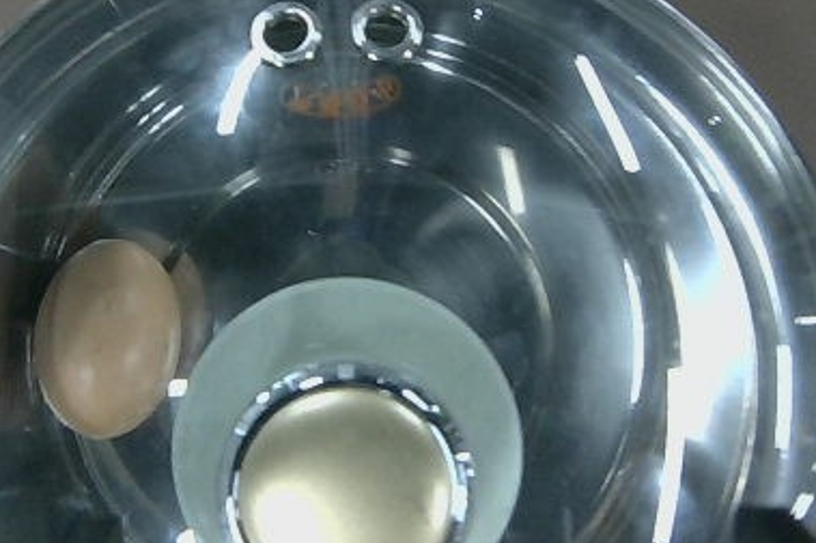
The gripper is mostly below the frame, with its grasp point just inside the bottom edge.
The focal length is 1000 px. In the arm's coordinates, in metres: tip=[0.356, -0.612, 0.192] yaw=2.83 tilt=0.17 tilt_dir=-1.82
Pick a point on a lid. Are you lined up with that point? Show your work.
Lid: pixel (603, 216)
Where the gripper would land: (419, 521)
Error right in the image ≈ 0.061 m
Error up in the image ≈ 0.054 m
Image right, in the arm's axes = (cos(yaw), sin(yaw)) = (cos(2.83), sin(2.83)) = (-0.952, 0.307)
Image up, in the arm's axes = (-sin(yaw), cos(yaw)) = (-0.307, -0.952)
Move = error right × image right + error up × image up = 0.061 × (-0.952, 0.307) + 0.054 × (-0.307, -0.952) = (-0.075, -0.033) m
Target = tip + move = (0.356, -0.612) + (-0.075, -0.033) = (0.281, -0.645) m
Length of the move = √((-0.075)² + (-0.033)²) = 0.082 m
Lined up (within 0.02 m)? 0.082 ≥ 0.02, so no
